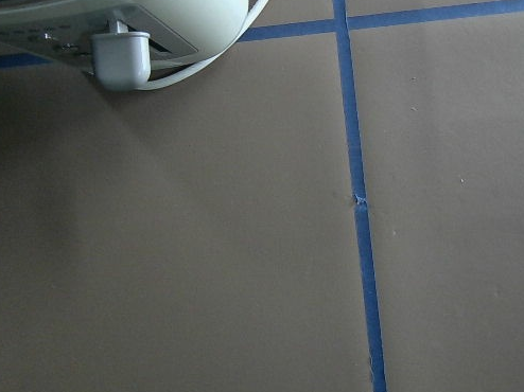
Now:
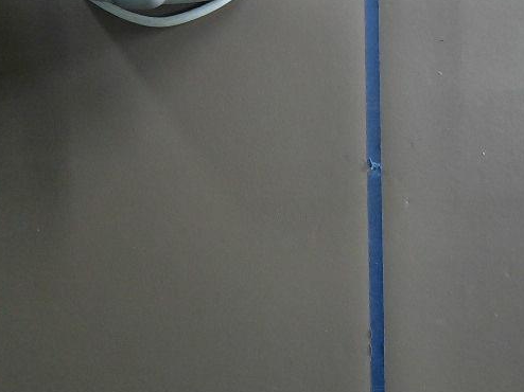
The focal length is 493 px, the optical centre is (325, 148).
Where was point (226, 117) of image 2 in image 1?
[218, 166]
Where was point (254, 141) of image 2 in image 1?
[246, 187]
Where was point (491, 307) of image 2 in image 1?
[483, 327]
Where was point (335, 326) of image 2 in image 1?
[336, 356]
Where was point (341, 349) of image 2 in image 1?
[343, 377]
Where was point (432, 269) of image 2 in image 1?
[423, 294]
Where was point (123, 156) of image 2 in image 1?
[126, 211]
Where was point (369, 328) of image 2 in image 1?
[369, 356]
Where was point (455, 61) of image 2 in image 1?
[427, 97]
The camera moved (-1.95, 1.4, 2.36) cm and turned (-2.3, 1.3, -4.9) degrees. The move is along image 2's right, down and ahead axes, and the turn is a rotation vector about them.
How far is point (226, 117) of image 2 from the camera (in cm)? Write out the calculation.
Same point in image 1: (218, 166)
Lens distortion: small
Without the rotation = (218, 166) rotated by (2.3, -1.3, 4.9) degrees = (206, 137)
Disparity in x = 206 - 226 = -20 px
Pixels from centre = 206 - 325 = -119 px
Depth = (focal length · move right - pixels from centre · move ahead) / disparity = (493 · (-1.95) - (-119) · 2.36) / (-20) = (-961.35 - (-280.84)) / (-20) = -680.51 / (-20) = 34.0 cm
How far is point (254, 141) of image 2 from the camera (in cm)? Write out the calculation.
Same point in image 1: (246, 187)
Lens distortion: small
Without the rotation = (246, 187) rotated by (2.3, -1.3, 4.9) degrees = (232, 160)
Disparity in x = 232 - 254 = -22 px
Pixels from centre = 232 - 325 = -93 px
Depth = (focal length · move right - pixels from centre · move ahead) / disparity = (493 · (-1.95) - (-93) · 2.36) / (-22) = (-961.35 - (-219.48)) / (-22) = -741.87 / (-22) = 33.7 cm
